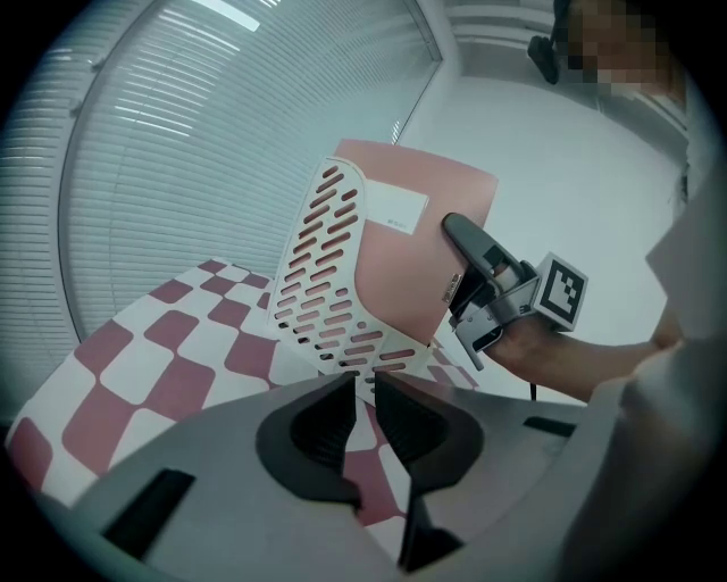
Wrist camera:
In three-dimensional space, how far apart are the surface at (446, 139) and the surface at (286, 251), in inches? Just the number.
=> 47.7
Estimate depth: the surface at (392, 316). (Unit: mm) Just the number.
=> 204
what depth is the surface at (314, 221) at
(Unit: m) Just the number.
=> 0.233
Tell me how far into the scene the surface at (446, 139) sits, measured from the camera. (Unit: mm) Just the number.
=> 796
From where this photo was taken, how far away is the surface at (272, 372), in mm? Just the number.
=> 219
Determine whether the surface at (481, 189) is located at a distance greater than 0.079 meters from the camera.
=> Yes
